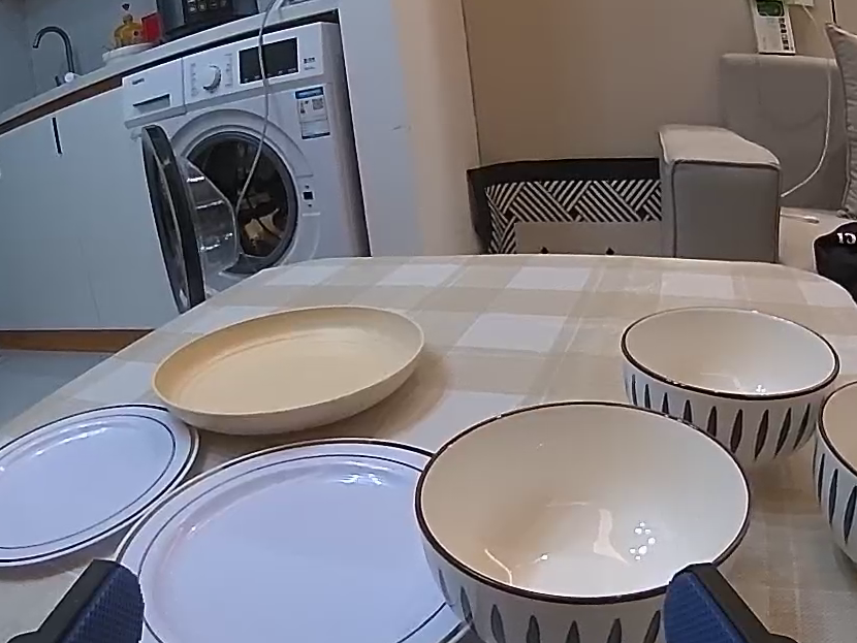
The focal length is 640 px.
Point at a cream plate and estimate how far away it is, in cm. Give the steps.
Location: (313, 364)
Edges: (160, 397), (422, 345)
Span in pixels = √((422 − 160)² + (397 − 345)²) = 267 px
True span ≈ 19.3 cm
Depth = focal length × true span / span in pixels = 640 × 19.3 / 267 = 46.3 cm
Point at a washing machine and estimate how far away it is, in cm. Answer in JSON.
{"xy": [261, 127], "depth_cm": 129.2}
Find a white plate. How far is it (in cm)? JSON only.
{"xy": [290, 588], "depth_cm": 26.6}
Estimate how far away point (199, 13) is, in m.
1.313
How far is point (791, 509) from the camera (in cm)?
26.4
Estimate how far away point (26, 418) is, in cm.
47.6
